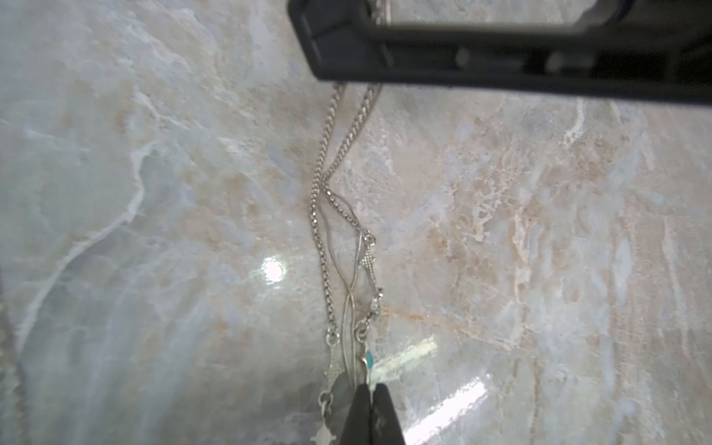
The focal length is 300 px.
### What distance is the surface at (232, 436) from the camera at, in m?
I'd say 0.091 meters.

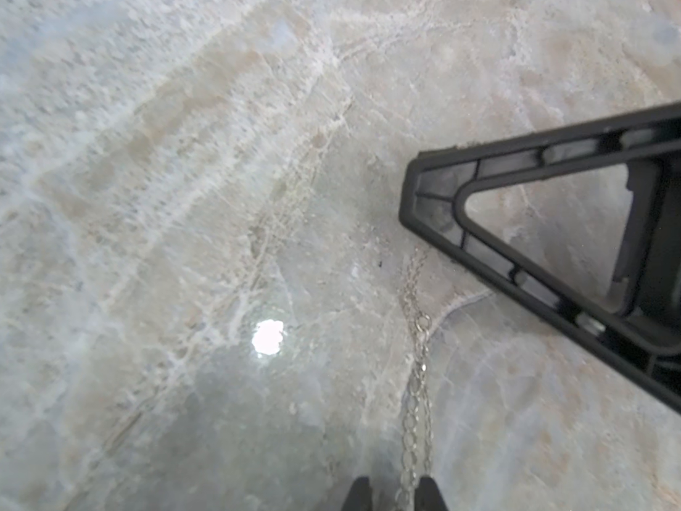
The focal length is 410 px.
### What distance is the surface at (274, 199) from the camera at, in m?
I'd say 0.114 meters.

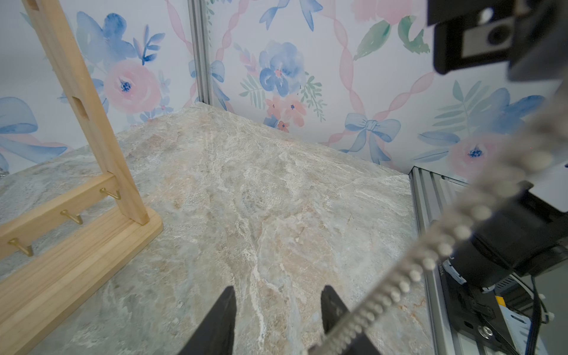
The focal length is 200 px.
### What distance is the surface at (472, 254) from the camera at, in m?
I'd say 0.285 meters.

